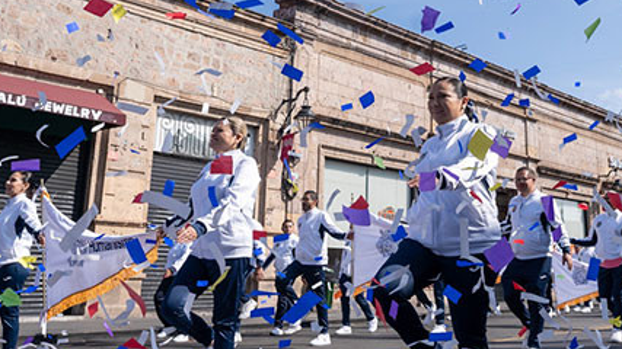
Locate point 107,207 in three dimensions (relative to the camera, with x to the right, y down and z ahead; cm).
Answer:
(-382, 60, 1290)

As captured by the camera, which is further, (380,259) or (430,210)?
(380,259)

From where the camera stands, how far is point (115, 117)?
12.3 meters

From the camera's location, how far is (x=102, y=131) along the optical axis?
13076 mm

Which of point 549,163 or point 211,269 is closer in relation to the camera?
point 211,269

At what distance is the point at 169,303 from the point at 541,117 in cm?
2240

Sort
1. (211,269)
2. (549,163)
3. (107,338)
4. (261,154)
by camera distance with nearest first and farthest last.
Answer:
(211,269) → (107,338) → (261,154) → (549,163)

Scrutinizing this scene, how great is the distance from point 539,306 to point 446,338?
3866 millimetres

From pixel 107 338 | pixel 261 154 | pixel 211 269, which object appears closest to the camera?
pixel 211 269

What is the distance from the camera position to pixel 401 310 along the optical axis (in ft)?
11.2

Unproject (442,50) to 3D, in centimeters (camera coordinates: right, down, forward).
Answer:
(400, -379, 1989)

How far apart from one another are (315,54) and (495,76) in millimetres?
8262

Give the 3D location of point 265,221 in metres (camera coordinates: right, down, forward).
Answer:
(-0.99, 1.05, 15.19)

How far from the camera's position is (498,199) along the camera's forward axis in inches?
888

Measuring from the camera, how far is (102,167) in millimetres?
13000

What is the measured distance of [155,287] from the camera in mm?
13634

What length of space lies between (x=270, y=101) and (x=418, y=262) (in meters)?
12.4

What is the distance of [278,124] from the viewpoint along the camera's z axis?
15757 millimetres

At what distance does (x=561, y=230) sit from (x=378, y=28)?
10.8 m

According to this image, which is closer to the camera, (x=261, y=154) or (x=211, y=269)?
(x=211, y=269)

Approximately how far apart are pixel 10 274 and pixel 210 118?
859cm

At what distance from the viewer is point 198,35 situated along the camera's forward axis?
47.0 ft

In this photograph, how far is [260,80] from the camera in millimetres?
15525
